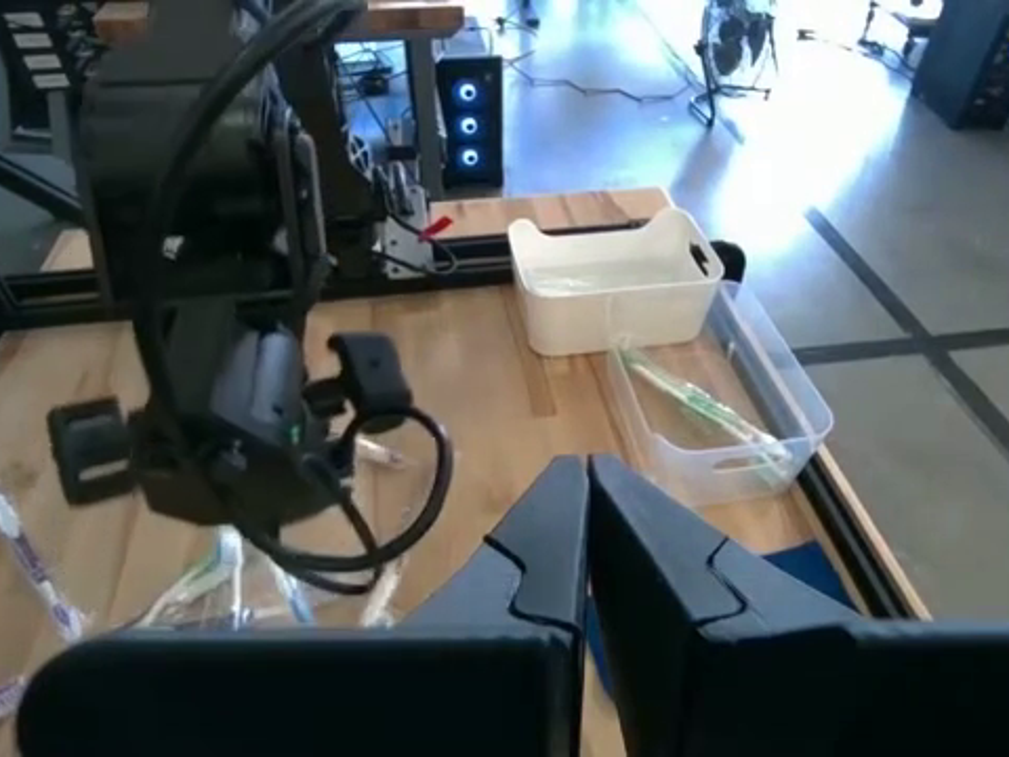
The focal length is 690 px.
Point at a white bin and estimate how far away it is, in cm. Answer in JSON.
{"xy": [650, 266], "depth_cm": 74.4}
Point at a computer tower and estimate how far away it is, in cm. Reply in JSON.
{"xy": [986, 43], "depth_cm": 279.8}
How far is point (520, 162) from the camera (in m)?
2.799
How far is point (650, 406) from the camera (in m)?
0.630
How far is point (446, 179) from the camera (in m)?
2.501
